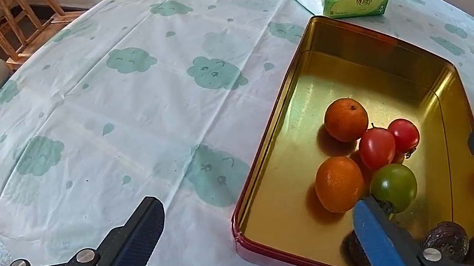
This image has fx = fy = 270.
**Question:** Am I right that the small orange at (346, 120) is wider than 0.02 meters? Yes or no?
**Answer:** yes

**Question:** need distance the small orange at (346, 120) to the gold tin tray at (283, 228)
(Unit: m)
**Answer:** 0.096

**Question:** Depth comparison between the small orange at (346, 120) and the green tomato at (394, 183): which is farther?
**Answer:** small orange

